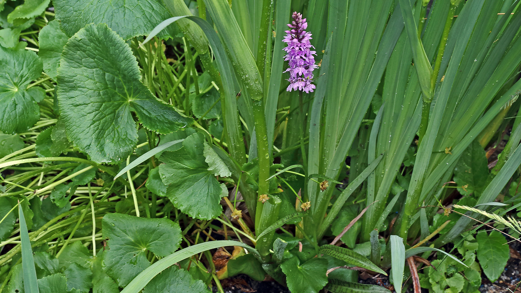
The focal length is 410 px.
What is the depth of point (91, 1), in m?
0.42
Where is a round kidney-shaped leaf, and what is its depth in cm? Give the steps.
Pixel: (192, 180)
Endpoints: (178, 149), (208, 219)
Apparent size = √((208 − 178)² + (219 − 149)²) = 76 px
Real size ≈ 8.1 cm
Distance = focal length × real size / apparent size = 410 × 8.1 / 76 = 43.7 cm
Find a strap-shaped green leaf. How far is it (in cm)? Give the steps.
Pixel: (349, 257)
Endpoints: (321, 246), (386, 273)
Apparent size = √((386 − 321)² + (273 − 246)²) = 70 px
Real size ≈ 7.6 cm
Distance = focal length × real size / apparent size = 410 × 7.6 / 70 = 44.5 cm
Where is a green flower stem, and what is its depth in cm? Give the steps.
Pixel: (264, 165)
Endpoints: (261, 99), (267, 254)
Apparent size = √((267 − 261)² + (254 − 99)²) = 155 px
Real size ≈ 16.0 cm
Distance = focal length × real size / apparent size = 410 × 16.0 / 155 = 42.3 cm
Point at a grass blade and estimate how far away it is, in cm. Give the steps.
Pixel: (26, 257)
Endpoints: (18, 203), (32, 292)
Apparent size = √((32 − 18)² + (292 − 203)²) = 90 px
Real size ≈ 7.7 cm
Distance = focal length × real size / apparent size = 410 × 7.7 / 90 = 35.1 cm
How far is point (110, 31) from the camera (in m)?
0.40
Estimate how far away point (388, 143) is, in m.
0.46
